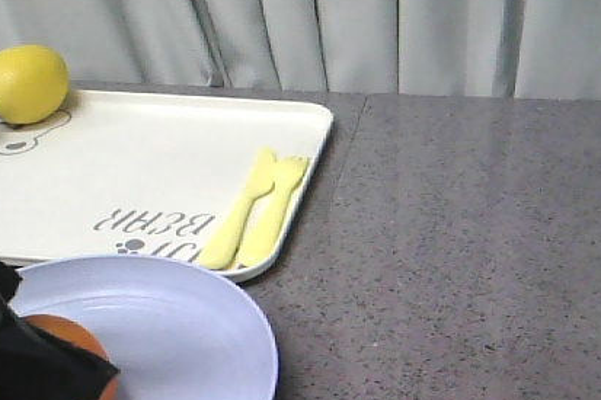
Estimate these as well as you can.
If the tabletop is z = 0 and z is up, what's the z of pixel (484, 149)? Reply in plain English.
It's 0.00m up.
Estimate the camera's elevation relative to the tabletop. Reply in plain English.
The camera is at 0.29m.
